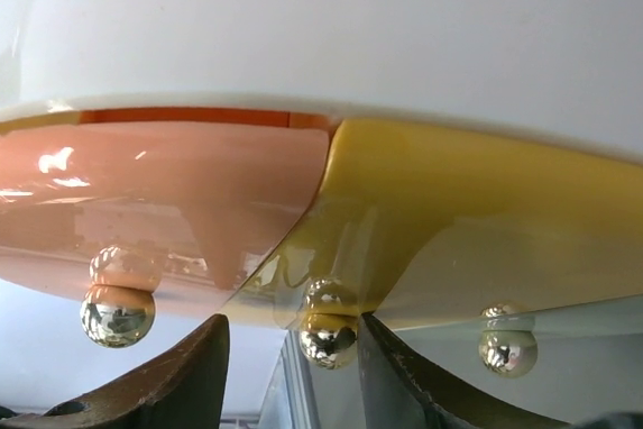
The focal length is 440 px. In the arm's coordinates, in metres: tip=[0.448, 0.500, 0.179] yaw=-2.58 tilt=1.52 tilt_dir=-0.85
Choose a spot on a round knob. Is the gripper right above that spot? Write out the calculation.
Round knob: at (118, 315)
Spot straight below the gripper: (293, 321)
Error right in the picture ≈ -0.005 m
Error up in the picture ≈ -0.003 m
Picture right, in the arm's axes = (cos(yaw), sin(yaw)) = (cos(-2.58), sin(-2.58)) = (-0.846, -0.533)
Picture up, in the arm's axes = (-sin(yaw), cos(yaw)) = (0.533, -0.846)
Move = error right × picture right + error up × picture up = -0.005 × (-0.846, -0.533) + (-0.003) × (0.533, -0.846) = (0.003, 0.005) m
Target = tip + move = (0.448, 0.500) + (0.003, 0.005) = (0.451, 0.505) m
Length of the move = √(0.003² + 0.005²) = 0.006 m
Lined up (within 0.02 m)? 0.006 < 0.02, so yes
